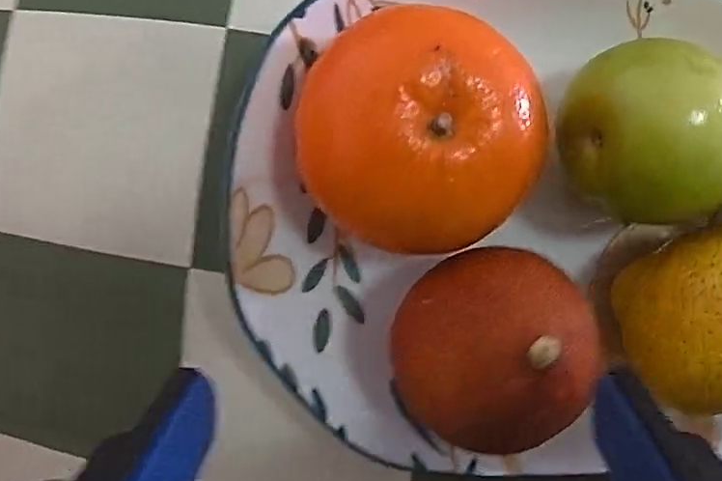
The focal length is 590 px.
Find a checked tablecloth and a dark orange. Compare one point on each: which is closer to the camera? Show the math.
Checked tablecloth: pixel (9, 156), depth ≈ 16.5 cm
Dark orange: pixel (496, 350), depth ≈ 12.7 cm
Comparison: 12.7 < 16.5
Closer: dark orange
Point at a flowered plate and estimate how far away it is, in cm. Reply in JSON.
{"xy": [260, 272], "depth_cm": 15.2}
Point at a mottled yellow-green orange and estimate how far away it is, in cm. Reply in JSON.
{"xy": [704, 321], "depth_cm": 13.5}
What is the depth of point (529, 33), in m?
0.172
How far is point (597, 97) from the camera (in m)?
0.141
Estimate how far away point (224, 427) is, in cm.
17.8
